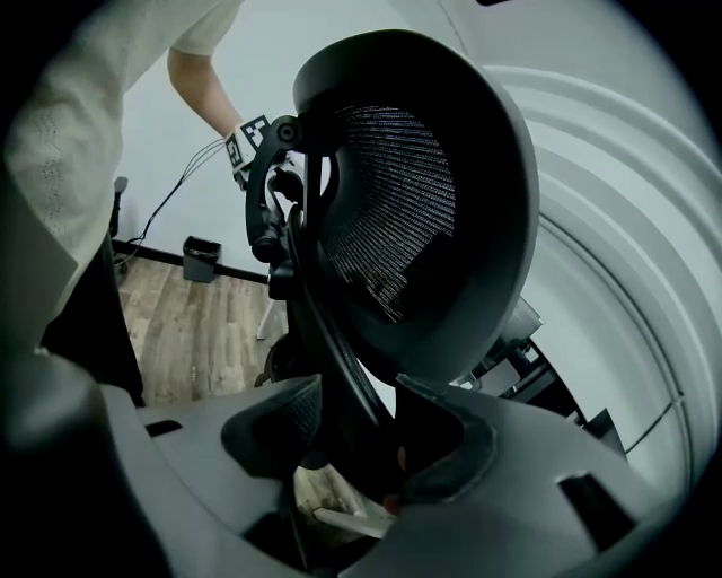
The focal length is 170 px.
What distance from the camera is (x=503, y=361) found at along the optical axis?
54.6 centimetres

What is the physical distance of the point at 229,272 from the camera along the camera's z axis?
125.3 centimetres

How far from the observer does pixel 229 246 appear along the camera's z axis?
112.2cm

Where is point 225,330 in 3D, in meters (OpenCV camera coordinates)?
(-0.898, 0.266, 0.941)

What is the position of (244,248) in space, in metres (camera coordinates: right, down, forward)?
(-0.931, -0.330, 1.192)

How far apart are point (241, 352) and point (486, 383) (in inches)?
52.59

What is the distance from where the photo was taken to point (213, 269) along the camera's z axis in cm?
103.2

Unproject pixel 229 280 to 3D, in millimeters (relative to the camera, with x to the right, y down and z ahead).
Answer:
(-1122, -83, 1251)

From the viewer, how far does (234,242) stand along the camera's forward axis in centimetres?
111.8

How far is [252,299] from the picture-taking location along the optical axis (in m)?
1.283

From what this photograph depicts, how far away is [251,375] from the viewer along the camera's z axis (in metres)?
0.859

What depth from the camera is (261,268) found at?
1377mm

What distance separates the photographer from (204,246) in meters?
0.983
